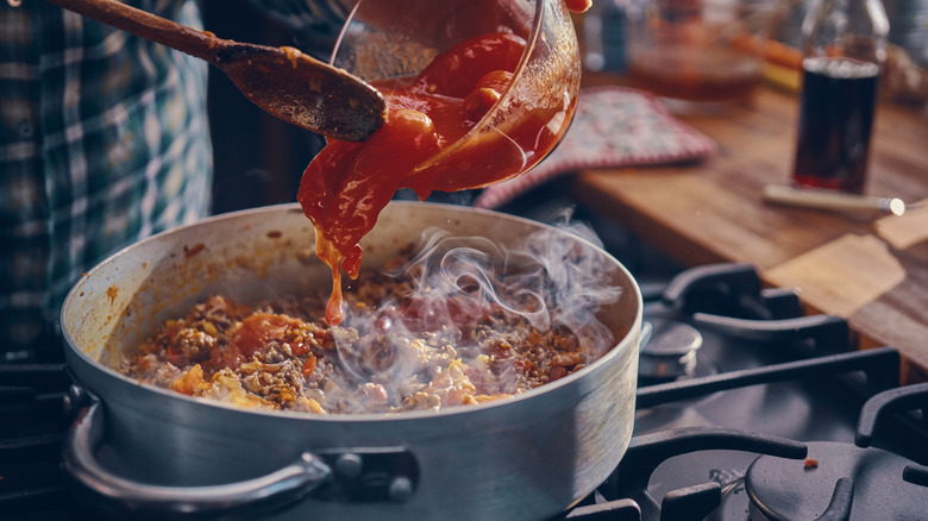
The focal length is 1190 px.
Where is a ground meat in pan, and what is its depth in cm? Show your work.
Position in the image: (353, 355)
Edges: (136, 355), (596, 355)
Span in pixels = 596 - 136 = 460 px
Real span: about 23.4 cm
Depth = focal length * real span / span in pixels = 1190 * 23.4 / 460 = 60.5 cm
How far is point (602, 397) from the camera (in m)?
0.504
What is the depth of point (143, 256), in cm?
61.2
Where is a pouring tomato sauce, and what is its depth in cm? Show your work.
Position in the image: (420, 149)
Edges: (315, 234), (525, 46)
Span in pixels = sqrt((525 - 315)^2 + (234 - 46)^2) = 282 px
Real span: about 13.2 cm
Depth = focal length * real span / span in pixels = 1190 * 13.2 / 282 = 55.7 cm
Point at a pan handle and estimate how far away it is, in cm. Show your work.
Position in the image: (245, 493)
Edges: (64, 469), (414, 485)
Span in pixels = sqrt((414 - 64)^2 + (485 - 469)^2) = 350 px
Real span: about 13.4 cm
Depth = focal length * real span / span in pixels = 1190 * 13.4 / 350 = 45.6 cm
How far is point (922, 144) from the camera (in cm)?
93.2
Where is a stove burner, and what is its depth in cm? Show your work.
Position in the image: (668, 350)
Edges: (645, 377), (688, 325)
Span in pixels = sqrt((688 - 645)^2 + (377 - 325)^2) = 67 px
Real span: about 3.7 cm
Depth = focal length * real span / span in pixels = 1190 * 3.7 / 67 = 65.7 cm
